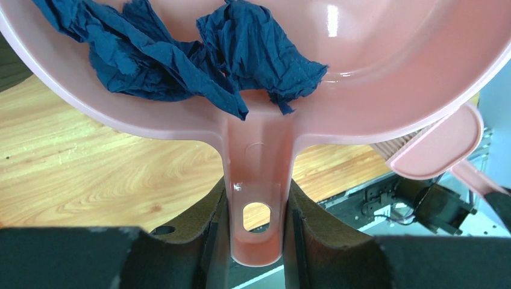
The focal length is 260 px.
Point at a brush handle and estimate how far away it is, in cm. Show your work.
Pixel: (465, 171)
Opposite edges: (472, 190), (485, 174)
Size in the image = √((485 − 472)² + (190 − 174)²) = 21 px
Actual size ≈ 2.2 cm
Distance from the camera = focal length × actual size ÷ size in the image = 260 × 2.2 ÷ 21 = 27.2 cm
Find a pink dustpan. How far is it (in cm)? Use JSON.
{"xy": [414, 53], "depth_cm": 9.3}
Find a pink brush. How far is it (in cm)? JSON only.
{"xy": [428, 153], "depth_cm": 31.0}
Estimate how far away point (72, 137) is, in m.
0.350
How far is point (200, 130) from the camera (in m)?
0.090
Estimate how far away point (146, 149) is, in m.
0.390
